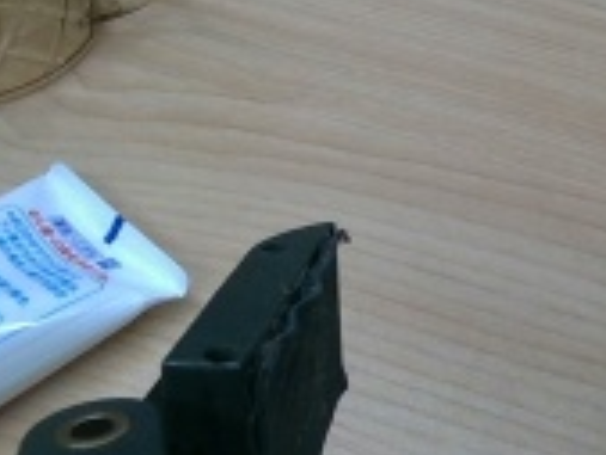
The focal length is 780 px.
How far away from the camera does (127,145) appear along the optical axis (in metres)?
0.245

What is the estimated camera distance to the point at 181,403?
0.236 ft

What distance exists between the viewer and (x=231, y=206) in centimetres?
22.2

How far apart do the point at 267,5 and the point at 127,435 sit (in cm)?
23.3

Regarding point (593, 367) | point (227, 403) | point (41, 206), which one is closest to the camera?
point (227, 403)

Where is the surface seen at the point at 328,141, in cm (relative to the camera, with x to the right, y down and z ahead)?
(0.8, -2.5, 23.2)

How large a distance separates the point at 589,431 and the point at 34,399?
0.408ft

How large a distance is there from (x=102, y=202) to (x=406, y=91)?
0.305 ft

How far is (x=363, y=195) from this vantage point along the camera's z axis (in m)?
0.216

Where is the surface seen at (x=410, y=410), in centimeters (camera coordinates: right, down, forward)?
(2.4, 4.1, 17.2)

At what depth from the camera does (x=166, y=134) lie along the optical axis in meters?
0.246

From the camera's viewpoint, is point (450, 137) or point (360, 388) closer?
point (360, 388)

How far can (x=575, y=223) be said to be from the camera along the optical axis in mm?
196

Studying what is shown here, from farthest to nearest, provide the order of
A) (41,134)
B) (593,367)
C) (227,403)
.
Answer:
1. (41,134)
2. (593,367)
3. (227,403)

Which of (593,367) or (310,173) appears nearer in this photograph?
(593,367)

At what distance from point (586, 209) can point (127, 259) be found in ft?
0.385

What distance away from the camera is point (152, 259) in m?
0.202

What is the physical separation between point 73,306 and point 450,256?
0.088 meters

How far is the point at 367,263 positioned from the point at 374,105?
0.060 meters

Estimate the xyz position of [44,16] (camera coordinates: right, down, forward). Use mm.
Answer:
(-78, -66, 267)

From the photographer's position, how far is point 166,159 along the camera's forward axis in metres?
0.239

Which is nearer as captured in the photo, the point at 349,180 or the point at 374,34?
the point at 349,180

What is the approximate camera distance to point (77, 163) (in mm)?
244
